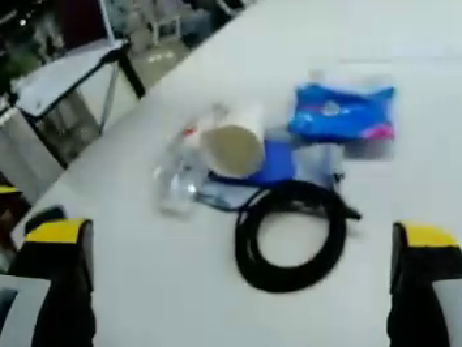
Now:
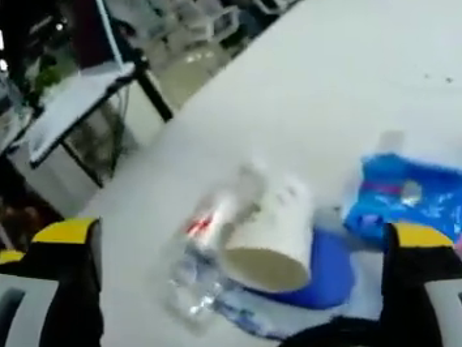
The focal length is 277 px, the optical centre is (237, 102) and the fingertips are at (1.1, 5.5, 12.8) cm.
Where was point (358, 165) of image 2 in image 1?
[293, 92]
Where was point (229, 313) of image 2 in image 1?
[207, 199]
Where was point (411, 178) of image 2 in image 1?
[331, 99]
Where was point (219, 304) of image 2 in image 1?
[199, 195]
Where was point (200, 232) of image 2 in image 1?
[186, 136]
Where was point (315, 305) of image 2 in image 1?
[269, 182]
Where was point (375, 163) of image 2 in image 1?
[305, 91]
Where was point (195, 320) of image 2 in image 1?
[180, 211]
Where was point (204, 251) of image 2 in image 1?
[186, 158]
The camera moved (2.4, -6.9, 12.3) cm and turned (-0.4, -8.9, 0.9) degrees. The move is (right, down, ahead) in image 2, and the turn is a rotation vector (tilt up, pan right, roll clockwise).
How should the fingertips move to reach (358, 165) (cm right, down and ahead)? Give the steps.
In image 1: (293, 92)
Lens distortion: too large to triangulate
Estimated depth ≈ 27.4 cm
Right of the camera ≈ 13.0 cm
Down from the camera ≈ 6.8 cm
Offset = (right, down, depth) - fingertips = (13.0, 6.8, 27.4) - (1.1, 5.5, 12.8) = (11.9, 1.3, 14.6) cm
Would the fingertips close on that exact spot? no
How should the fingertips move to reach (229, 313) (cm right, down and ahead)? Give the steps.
In image 1: (207, 199)
Lens distortion: too large to triangulate
Estimated depth ≈ 18.7 cm
Right of the camera ≈ -0.7 cm
Down from the camera ≈ 18.2 cm
Offset = (right, down, depth) - fingertips = (-0.7, 18.2, 18.7) - (1.1, 5.5, 12.8) = (-1.8, 12.7, 5.9) cm
Would the fingertips close on that exact spot? no
